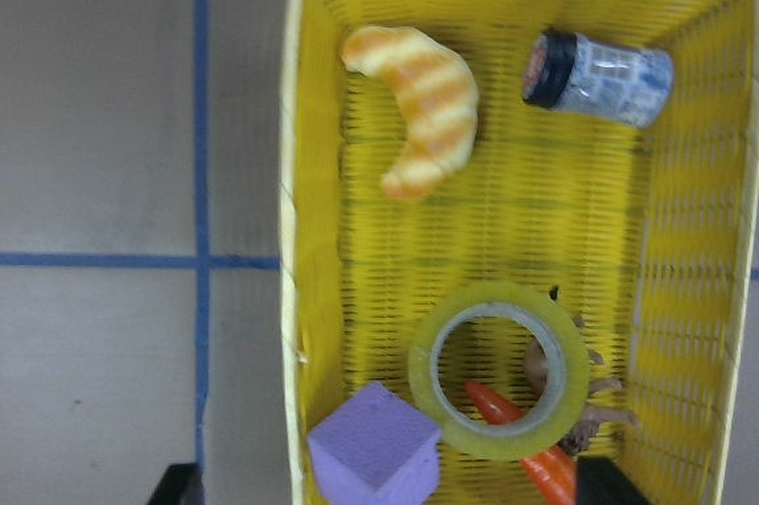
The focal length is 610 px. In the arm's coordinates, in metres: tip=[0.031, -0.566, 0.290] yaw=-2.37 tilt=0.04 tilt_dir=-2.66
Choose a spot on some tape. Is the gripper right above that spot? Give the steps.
Tape: at (514, 441)
Going straight down, the gripper lands at: (346, 291)
Error right in the image ≈ 0.099 m
Error up in the image ≈ -0.082 m
Image right, in the arm's axes = (cos(yaw), sin(yaw)) = (cos(-2.37), sin(-2.37)) = (-0.717, -0.697)
Image up, in the arm's axes = (-sin(yaw), cos(yaw)) = (0.697, -0.717)
Move = error right · image right + error up · image up = 0.099 · (-0.717, -0.697) + (-0.082) · (0.697, -0.717) = (-0.128, -0.010) m
Target = tip + move = (0.031, -0.566) + (-0.128, -0.010) = (-0.097, -0.576) m
Length of the move = √((-0.128)² + (-0.010)²) = 0.128 m
Lined up (within 0.02 m)? 0.128 ≥ 0.02, so no
